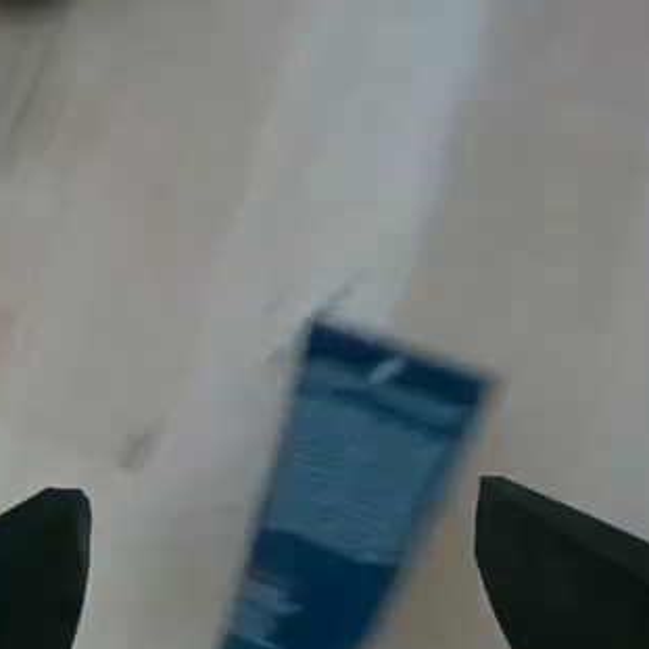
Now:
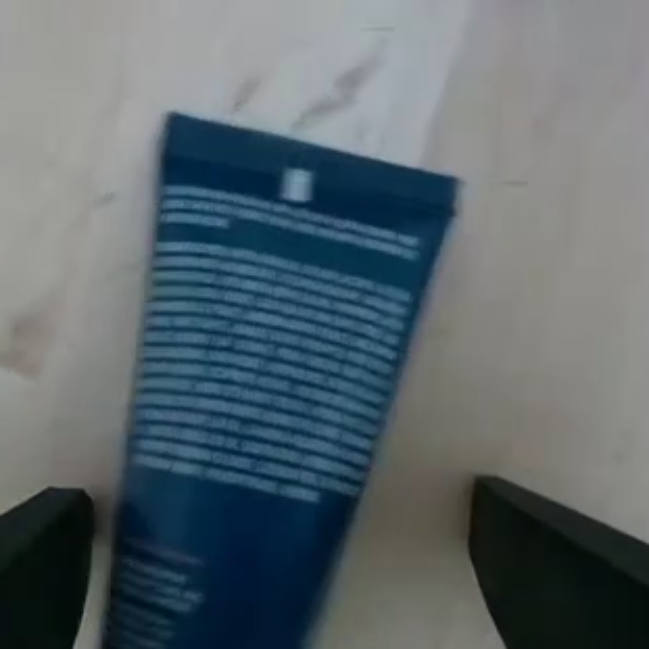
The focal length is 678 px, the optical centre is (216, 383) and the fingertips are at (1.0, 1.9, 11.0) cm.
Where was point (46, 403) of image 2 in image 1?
[149, 492]
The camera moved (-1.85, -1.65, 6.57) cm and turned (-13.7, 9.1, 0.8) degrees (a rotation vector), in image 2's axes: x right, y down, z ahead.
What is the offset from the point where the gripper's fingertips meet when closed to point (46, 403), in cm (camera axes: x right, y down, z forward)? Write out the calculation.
In image 1: (149, 492)
Lens distortion: small
Corrected for the turn = (149, 492) rotated by (13.7, -9.1, -0.8) degrees = (39, 331)
Parallax in y = 331 - 403 = -72 px
Pixels from centre = 331 - 383 = -52 px
Depth = (focal length · move down - pixels from centre · move ahead) / parallax = (678 · (-1.65) - (-52) · 6.57) / (-72) = (-1118.7 - (-341.64)) / (-72) = -777.06 / (-72) = 10.8 cm
Right of the camera = (x - centre x) · depth / focal length = (46 - 216) · 10.8 / 678 = -2.7 cm
Down from the camera = (y - centre y) · depth / focal length = (403 - 383) · 10.8 / 678 = 0.3 cm
Offset = (right, down, depth) - fingertips = (-2.7, 0.3, 10.8) - (1.0, 1.9, 11.0) = (-3.7, -1.6, -0.2) cm
Would closing now pinch that exact spot? maybe
